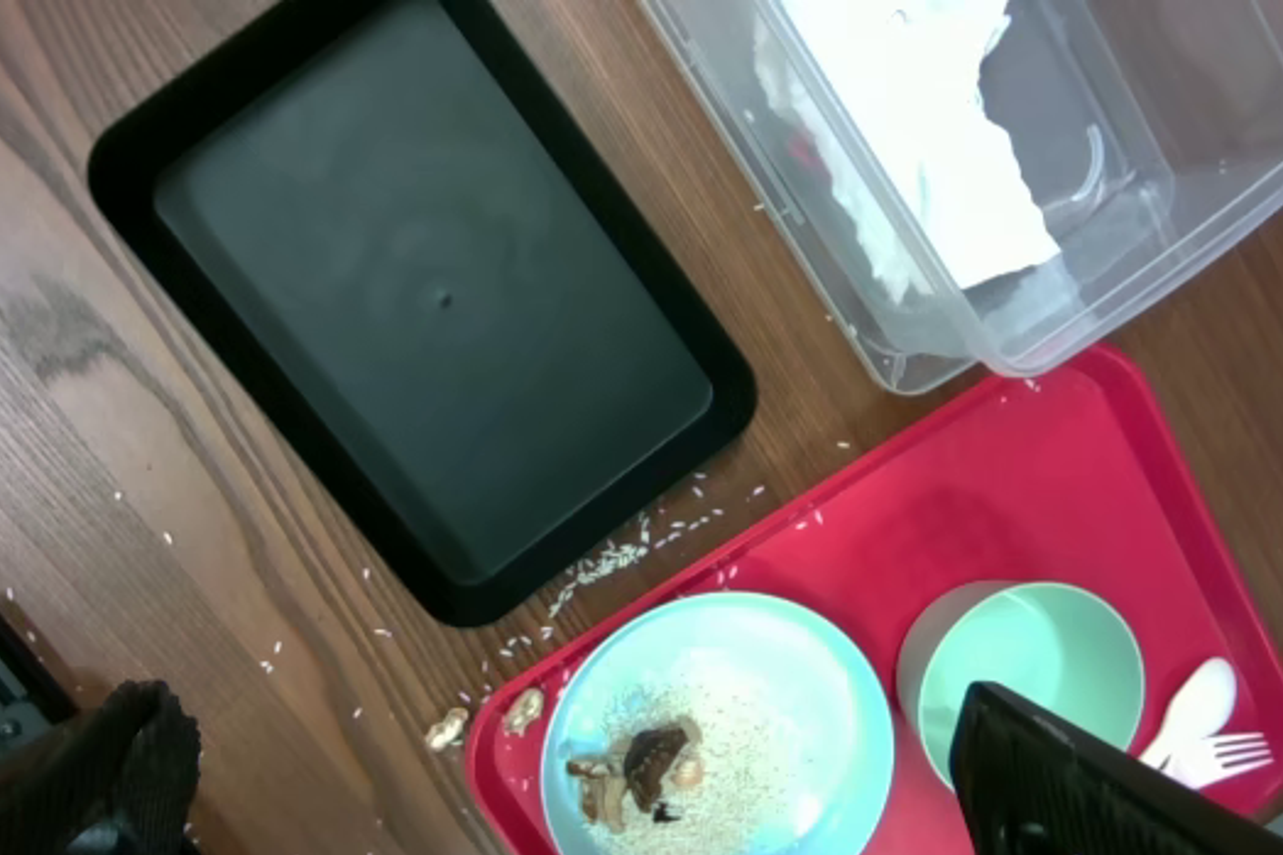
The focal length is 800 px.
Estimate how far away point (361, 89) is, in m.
0.384
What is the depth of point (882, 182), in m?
0.302
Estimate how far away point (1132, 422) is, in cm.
43.3
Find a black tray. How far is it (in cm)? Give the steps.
Pixel: (363, 199)
Endpoints: (260, 406), (593, 152)
Span in pixels = √((593 - 260)² + (406 - 152)²) = 419 px
Actual span ≈ 20.8 cm
Depth = focal length × actual span / span in pixels = 800 × 20.8 / 419 = 39.7 cm
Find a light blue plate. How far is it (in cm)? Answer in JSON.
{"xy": [777, 640], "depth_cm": 42.2}
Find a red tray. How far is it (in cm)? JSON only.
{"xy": [1027, 488], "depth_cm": 43.4}
